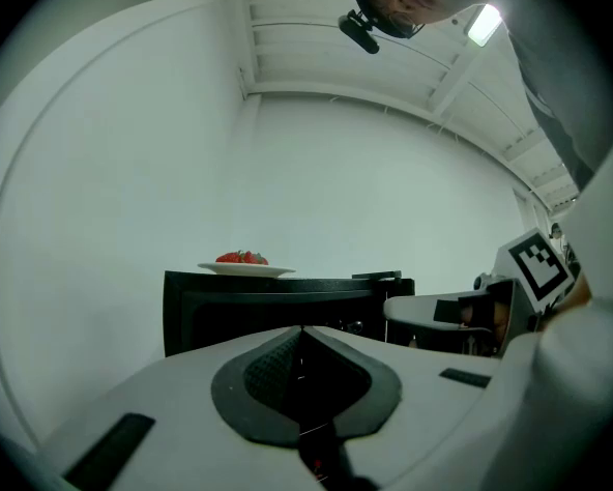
- In this picture, how far from the camera is point [232, 268]?
- approx. 0.174 meters
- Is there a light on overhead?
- Yes, a light is lit on the ceiling.
- What's the length of the vector from point [232, 268] to the strawberry plate at [242, 267]?
- approx. 0.013 meters
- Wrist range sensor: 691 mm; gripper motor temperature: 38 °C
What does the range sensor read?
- 691 mm
- What's the camera depth reading for point [296, 250]?
- approx. 0.977 meters
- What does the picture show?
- A wide-angle gripper view shows a plate of red strawberries on a black surface in a white room, with a person and another gripper device at the right.
- In this picture, how far from the camera is the strawberry plate at [242, 267]?
- approx. 0.175 meters
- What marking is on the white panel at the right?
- A black-and-white square fiducial marker
